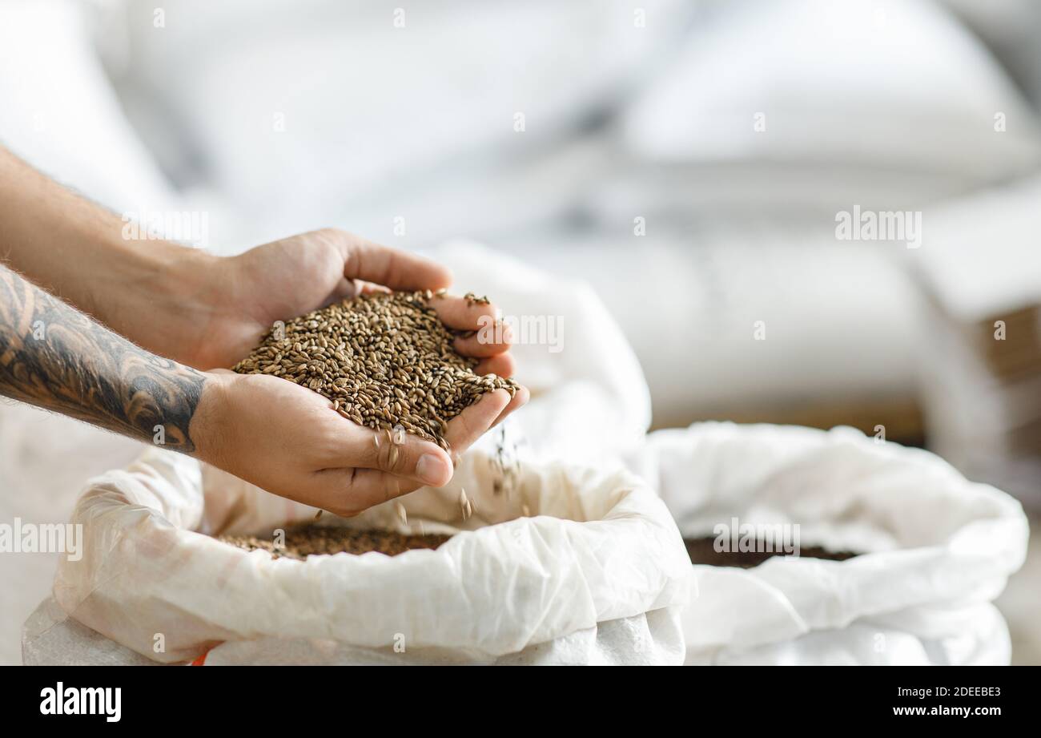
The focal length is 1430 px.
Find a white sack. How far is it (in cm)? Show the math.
Location: (382, 595)
Endpoints: (65, 564), (684, 574)
Size in pixels = √((684 − 65)² + (574 − 564)²) = 619 px
Actual size ≈ 39.0 cm
Distance from the camera = focal length × actual size ÷ size in pixels = 1430 × 39.0 ÷ 619 = 90.1 cm
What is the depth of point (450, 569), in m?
0.875
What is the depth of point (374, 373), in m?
1.037
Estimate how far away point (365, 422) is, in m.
0.993
